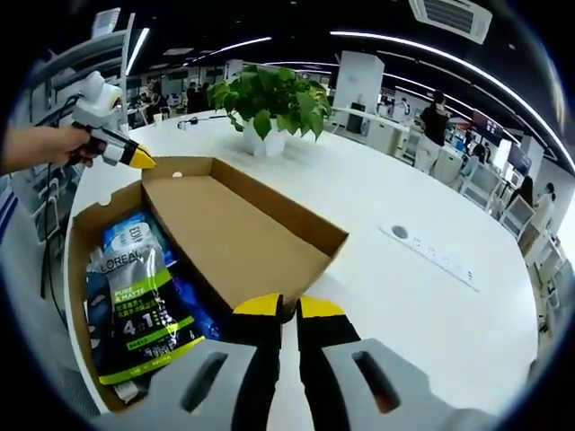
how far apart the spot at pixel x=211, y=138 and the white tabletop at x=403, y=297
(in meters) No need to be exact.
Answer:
0.82 meters
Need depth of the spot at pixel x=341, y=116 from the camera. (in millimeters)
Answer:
4134 millimeters
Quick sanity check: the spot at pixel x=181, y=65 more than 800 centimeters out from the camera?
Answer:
no
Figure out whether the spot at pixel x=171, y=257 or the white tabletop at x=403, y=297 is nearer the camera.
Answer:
the spot at pixel x=171, y=257
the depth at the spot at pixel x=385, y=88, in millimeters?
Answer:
4711 millimeters
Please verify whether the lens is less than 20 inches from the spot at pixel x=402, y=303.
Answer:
yes
